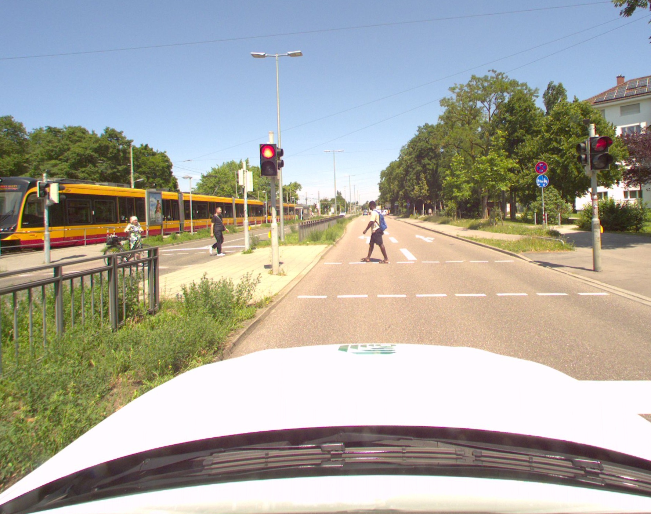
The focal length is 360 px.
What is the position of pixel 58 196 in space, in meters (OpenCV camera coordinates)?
(-9.95, -2.34, 14.39)

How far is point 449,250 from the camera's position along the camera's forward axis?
41.0 feet

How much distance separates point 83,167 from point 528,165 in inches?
2303

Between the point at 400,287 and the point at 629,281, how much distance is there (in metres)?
4.49

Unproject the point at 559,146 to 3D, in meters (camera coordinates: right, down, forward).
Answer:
(19.23, -8.82, 26.48)

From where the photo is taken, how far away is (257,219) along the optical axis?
47.7 meters

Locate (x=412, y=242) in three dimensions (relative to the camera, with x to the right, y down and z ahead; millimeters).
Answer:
(4015, -643, 15932)

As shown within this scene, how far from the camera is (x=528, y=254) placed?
10.4 m

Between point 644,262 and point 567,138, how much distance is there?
2270cm

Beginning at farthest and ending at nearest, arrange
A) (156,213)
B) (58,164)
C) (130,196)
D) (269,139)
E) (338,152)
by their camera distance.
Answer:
(58,164)
(338,152)
(130,196)
(156,213)
(269,139)

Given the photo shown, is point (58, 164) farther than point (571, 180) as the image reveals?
Yes

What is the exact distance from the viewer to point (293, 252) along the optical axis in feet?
41.2

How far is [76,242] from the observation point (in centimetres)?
1918

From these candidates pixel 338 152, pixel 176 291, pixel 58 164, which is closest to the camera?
pixel 176 291

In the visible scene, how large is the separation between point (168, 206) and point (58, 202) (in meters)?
13.0

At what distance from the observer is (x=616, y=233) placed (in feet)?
49.0

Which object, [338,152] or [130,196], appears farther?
[338,152]

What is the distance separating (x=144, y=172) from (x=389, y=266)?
67.9m

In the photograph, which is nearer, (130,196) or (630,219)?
(630,219)

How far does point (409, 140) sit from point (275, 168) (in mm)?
58919

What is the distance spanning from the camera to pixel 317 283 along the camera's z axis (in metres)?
7.67

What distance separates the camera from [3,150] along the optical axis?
68330mm

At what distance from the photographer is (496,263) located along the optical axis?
9420 mm
